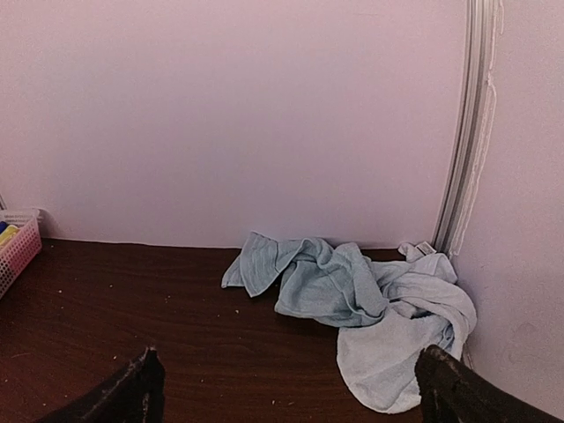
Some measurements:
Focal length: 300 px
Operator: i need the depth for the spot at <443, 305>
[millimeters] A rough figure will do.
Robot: 386 mm
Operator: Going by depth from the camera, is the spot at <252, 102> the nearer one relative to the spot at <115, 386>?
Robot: No
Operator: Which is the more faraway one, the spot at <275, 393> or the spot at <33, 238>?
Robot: The spot at <33, 238>
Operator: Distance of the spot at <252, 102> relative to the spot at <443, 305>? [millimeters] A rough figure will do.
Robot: 427 mm
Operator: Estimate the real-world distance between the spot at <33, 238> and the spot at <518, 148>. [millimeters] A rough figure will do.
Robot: 1011 mm
